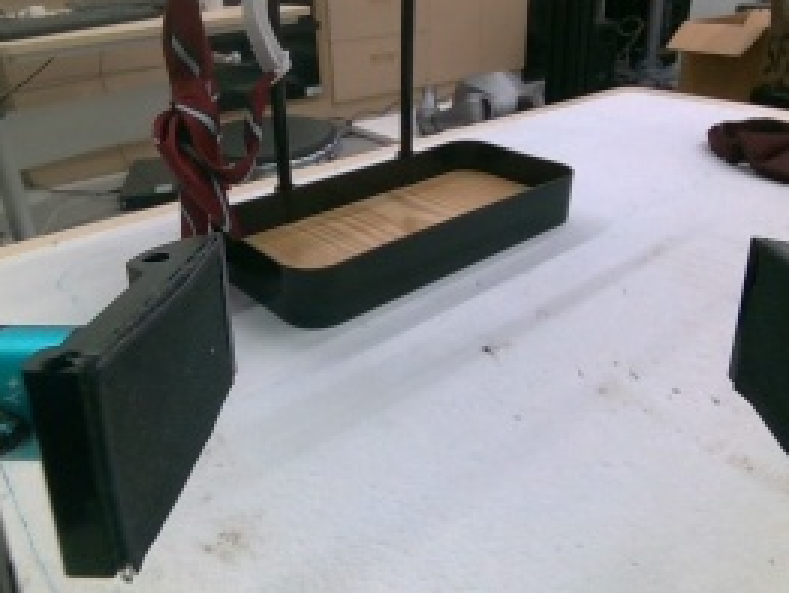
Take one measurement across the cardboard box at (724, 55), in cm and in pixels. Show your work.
Real size ≈ 25.7 cm
Edge pixels: (679, 55), (763, 55)
Apparent size = 763 - 679 = 84 px
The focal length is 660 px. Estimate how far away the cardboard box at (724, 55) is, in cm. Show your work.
Distance from the camera = focal length · real size / apparent size = 660 · 25.7 / 84 = 201.9 cm
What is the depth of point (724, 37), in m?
2.096
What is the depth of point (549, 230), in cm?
38.9
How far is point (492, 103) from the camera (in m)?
2.587
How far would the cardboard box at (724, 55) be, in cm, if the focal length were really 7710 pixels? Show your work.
Distance from the camera = focal length · real size / apparent size = 7710 · 25.7 / 84 = 2358.9 cm
